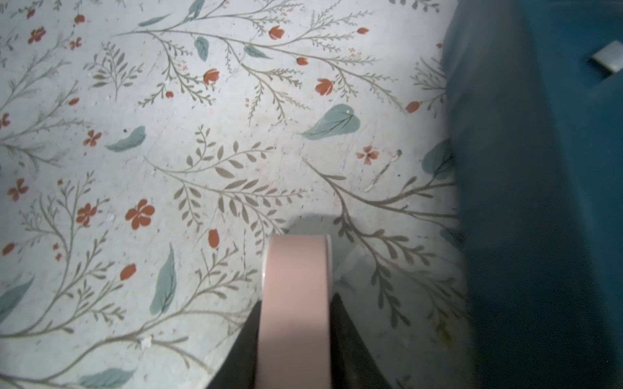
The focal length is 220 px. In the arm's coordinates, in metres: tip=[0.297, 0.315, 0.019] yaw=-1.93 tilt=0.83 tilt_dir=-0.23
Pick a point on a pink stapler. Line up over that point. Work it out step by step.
Pink stapler: pixel (294, 286)
Spot straight below the gripper: (297, 313)
Error right in the picture ≈ 0.003 m
Error up in the picture ≈ 0.012 m
Picture right, in the arm's axes = (cos(yaw), sin(yaw)) = (cos(-1.93), sin(-1.93)) = (-0.352, -0.936)
Picture up, in the arm's axes = (-sin(yaw), cos(yaw)) = (0.936, -0.352)
Move = error right · picture right + error up · picture up = 0.003 · (-0.352, -0.936) + 0.012 · (0.936, -0.352) = (0.010, -0.007) m
New position = tip + move = (0.297, 0.315) + (0.010, -0.007) = (0.307, 0.308) m
Length of the move = √(0.010² + (-0.007)²) = 0.012 m
Lined up before moving (within 0.02 m)? 0.012 < 0.02, so yes
